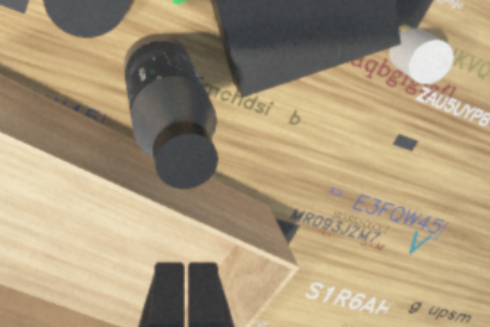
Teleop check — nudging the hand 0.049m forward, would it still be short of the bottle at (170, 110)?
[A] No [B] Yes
B
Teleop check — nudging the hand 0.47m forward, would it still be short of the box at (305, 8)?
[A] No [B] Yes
A
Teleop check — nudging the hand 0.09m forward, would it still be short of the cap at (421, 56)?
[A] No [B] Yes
B
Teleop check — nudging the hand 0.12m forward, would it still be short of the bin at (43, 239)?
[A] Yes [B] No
A
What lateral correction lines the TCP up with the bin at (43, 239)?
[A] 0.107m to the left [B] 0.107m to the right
A
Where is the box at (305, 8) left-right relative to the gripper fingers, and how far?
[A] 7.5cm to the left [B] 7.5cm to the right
B
